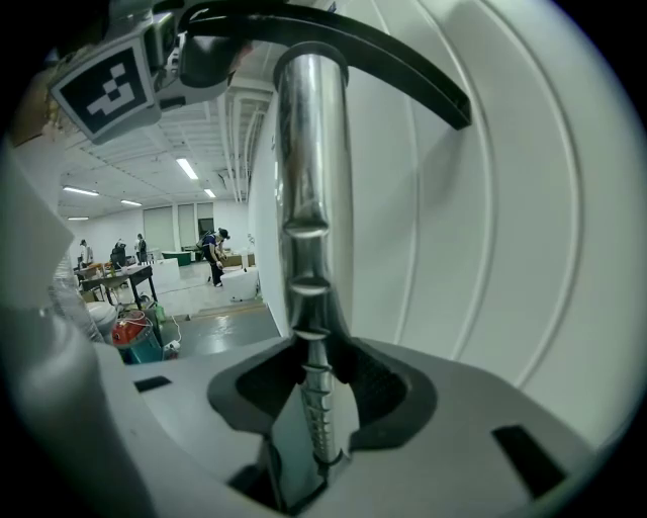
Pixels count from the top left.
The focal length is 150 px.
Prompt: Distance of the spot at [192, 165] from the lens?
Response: It's 93.7 in away.

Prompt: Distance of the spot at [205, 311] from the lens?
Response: It's 69.7 in away.

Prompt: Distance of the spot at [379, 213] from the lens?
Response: It's 8.1 in away.

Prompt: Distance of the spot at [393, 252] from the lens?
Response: It's 7.5 in away.

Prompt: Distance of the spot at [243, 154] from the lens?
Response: It's 84.4 in away.

